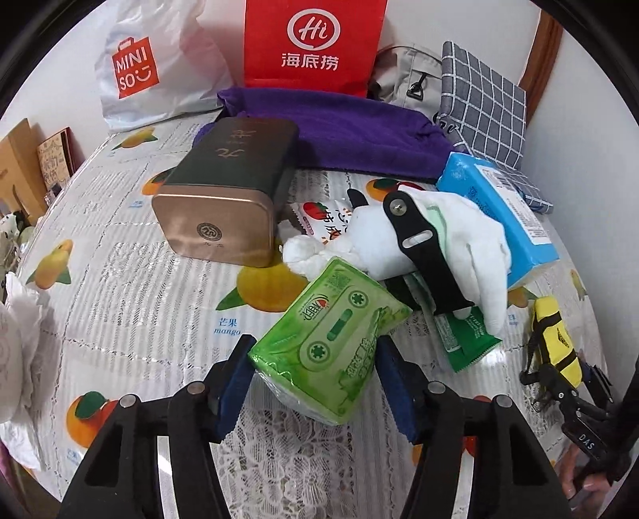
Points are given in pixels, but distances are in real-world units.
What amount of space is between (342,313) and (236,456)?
0.102 m

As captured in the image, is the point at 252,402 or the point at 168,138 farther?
the point at 168,138

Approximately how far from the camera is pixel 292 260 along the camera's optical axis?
15.9cm

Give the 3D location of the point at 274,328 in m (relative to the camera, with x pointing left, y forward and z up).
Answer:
(0.018, 0.107, -0.023)

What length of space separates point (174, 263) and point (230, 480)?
15.6cm

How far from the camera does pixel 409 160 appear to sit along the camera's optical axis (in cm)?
24.1

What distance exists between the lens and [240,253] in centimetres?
16.2

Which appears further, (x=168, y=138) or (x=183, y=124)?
(x=183, y=124)

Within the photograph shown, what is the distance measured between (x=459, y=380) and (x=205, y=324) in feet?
0.596

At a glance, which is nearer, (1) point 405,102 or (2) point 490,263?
(2) point 490,263

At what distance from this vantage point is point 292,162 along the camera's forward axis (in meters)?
0.193

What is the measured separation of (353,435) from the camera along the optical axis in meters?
0.122

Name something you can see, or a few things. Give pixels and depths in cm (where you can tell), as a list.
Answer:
- blue tissue pack (499, 211): 18.1 cm
- purple towel (339, 131): 30.6 cm
- green tissue pack (331, 347): 10.3 cm
- red paper bag (315, 44)
- dark tin box (227, 187): 12.7 cm
- white Miniso bag (147, 68)

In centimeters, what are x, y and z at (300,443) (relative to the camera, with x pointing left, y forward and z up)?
(0.8, 11.6, -9.5)

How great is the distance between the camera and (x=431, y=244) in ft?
0.452

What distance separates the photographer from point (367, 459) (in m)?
0.114

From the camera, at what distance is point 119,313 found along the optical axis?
0.136 metres

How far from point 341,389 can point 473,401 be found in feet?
0.179
